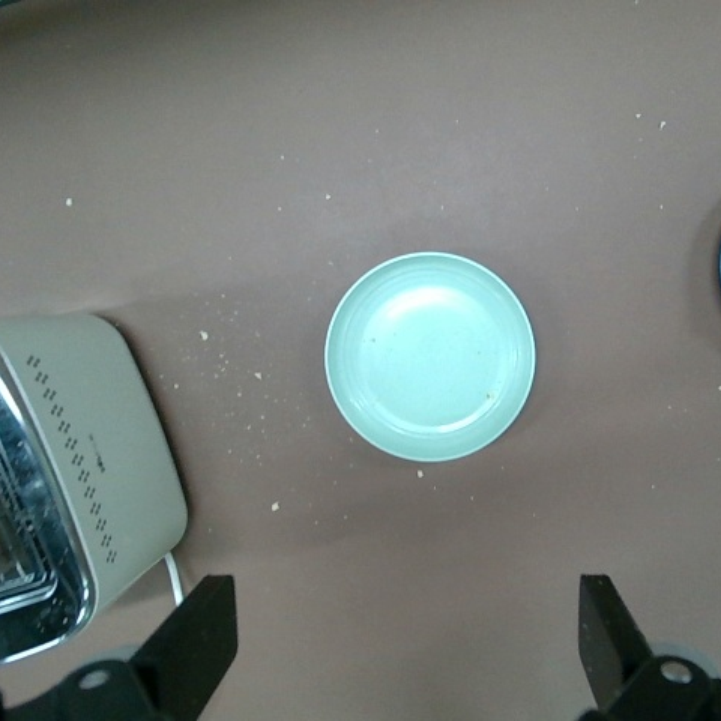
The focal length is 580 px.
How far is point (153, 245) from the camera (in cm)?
55.7
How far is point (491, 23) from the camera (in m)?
0.54
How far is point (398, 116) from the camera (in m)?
0.55
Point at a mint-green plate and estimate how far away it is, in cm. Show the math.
Location: (430, 346)
Edges: (325, 356), (535, 356)
Size in pixels = 535 - 325 = 210 px
Physical size ≈ 19.9 cm
Distance = focal length · physical size / size in pixels = 580 · 19.9 / 210 = 55.0 cm
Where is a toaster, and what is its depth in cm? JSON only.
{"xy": [72, 499], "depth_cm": 41.6}
